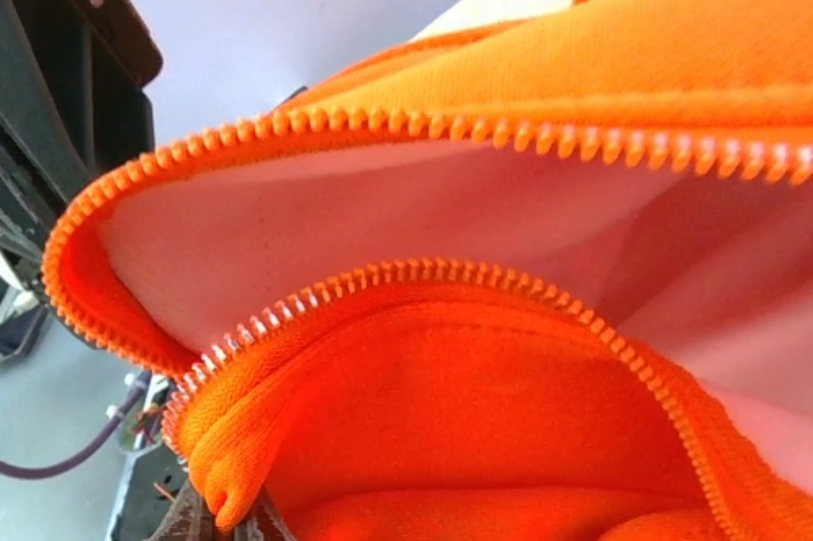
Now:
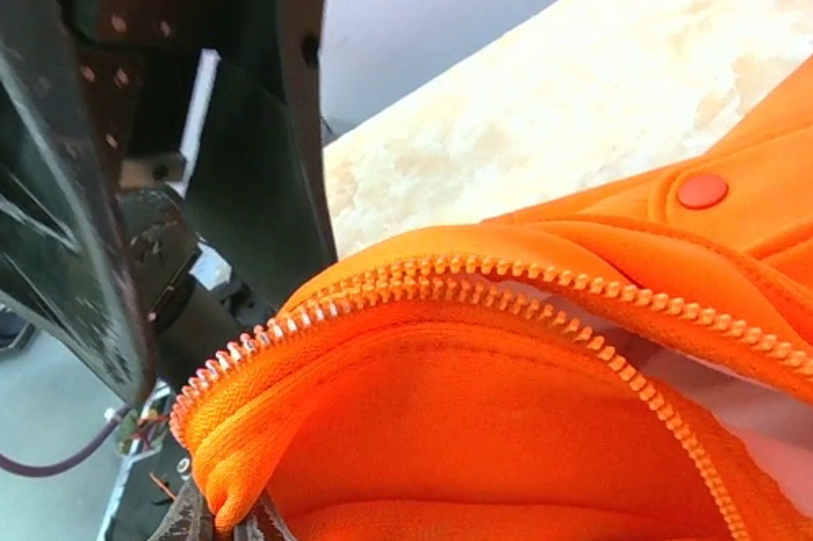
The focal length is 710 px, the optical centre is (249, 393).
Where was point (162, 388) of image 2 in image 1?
[161, 381]
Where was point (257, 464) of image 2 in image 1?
moved
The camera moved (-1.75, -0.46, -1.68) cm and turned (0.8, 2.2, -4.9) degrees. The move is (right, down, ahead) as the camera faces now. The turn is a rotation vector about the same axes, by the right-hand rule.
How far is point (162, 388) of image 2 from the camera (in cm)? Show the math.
Same point in image 1: (161, 381)
Lens distortion: small
With the camera's turn undone = (161, 381) rotated by (-0.8, -2.2, 4.9) degrees = (134, 382)
Shift in x = 134 − 162 = -28 px
Pixels from centre = 134 − 249 = -115 px
Depth = (focal length × move right − pixels from centre × move ahead) / shift = (710 × (-1.75) − (-115) × (-1.68)) / (-28) = (-1242.5 − 193.2) / (-28) = -1435.7 / (-28) = 51.3 cm
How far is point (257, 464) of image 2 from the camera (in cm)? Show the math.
Same point in image 1: it moved, so can't triangulate
Depth ≈ 11.7 cm
